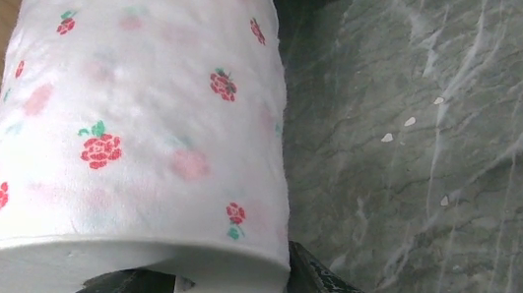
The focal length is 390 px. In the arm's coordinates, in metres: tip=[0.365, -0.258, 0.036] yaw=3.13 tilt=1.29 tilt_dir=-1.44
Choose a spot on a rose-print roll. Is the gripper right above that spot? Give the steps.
Rose-print roll: pixel (133, 155)
Where the gripper would land: (248, 253)
Error right in the picture ≈ 0.002 m
Error up in the picture ≈ 0.008 m
Picture right, in the arm's axes = (cos(yaw), sin(yaw)) = (cos(3.13), sin(3.13)) = (-1.000, 0.012)
Picture up, in the arm's axes = (-sin(yaw), cos(yaw)) = (-0.012, -1.000)
Move = error right × picture right + error up × picture up = 0.002 × (-1.000, 0.012) + 0.008 × (-0.012, -1.000) = (-0.002, -0.008) m
New position = tip + move = (0.365, -0.258) + (-0.002, -0.008) = (0.363, -0.266) m
Length of the move = √((-0.002)² + (-0.008)²) = 0.008 m
Lined up (within 0.02 m)? 0.008 < 0.02, so yes
